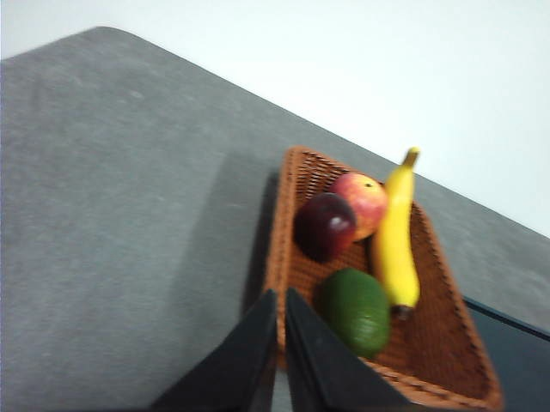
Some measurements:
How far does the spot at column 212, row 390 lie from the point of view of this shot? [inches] about 3 in
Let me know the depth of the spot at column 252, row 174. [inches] about 19 in
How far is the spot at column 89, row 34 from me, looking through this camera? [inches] about 24 in
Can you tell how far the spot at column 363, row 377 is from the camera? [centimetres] about 7 cm
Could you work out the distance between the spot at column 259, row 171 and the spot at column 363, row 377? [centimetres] about 44 cm
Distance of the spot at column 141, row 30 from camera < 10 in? no
